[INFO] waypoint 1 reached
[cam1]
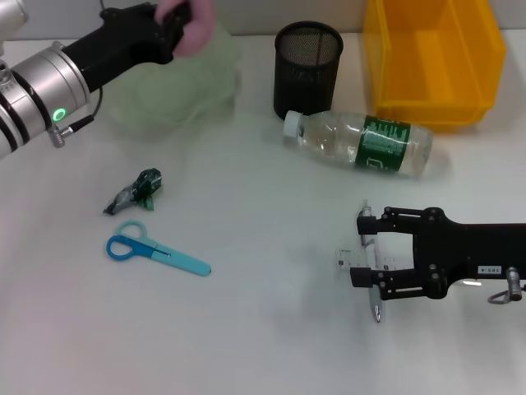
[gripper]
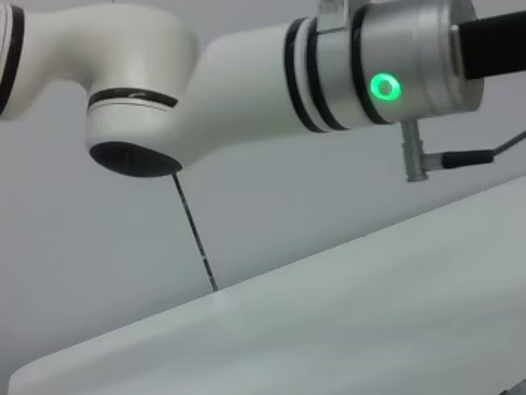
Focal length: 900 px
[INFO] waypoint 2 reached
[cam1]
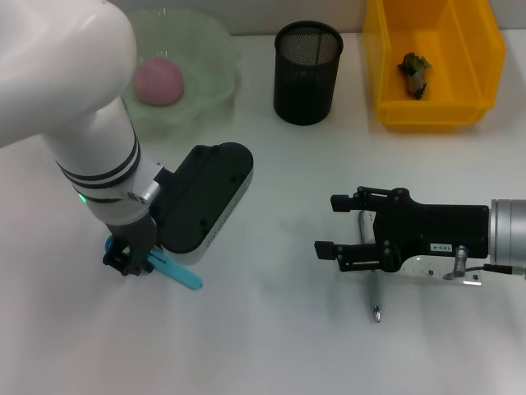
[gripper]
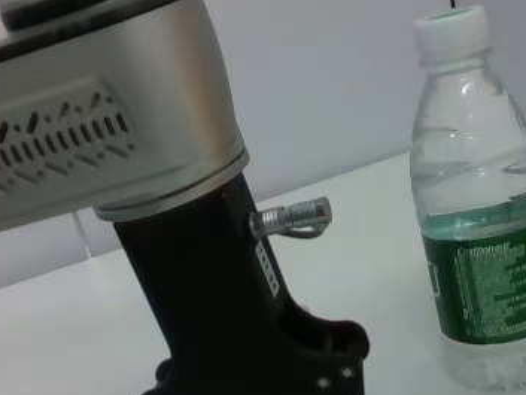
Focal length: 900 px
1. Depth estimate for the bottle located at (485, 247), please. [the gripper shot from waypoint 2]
39.8 cm
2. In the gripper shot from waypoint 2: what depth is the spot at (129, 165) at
26.7 cm
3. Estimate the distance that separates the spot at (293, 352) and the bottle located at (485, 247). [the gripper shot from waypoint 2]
13.1 cm
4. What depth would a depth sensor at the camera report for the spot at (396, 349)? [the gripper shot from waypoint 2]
50.1 cm
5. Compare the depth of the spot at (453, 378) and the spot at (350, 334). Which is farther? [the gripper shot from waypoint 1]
The spot at (350, 334)
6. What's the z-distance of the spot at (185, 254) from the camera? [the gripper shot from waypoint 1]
87.8 cm
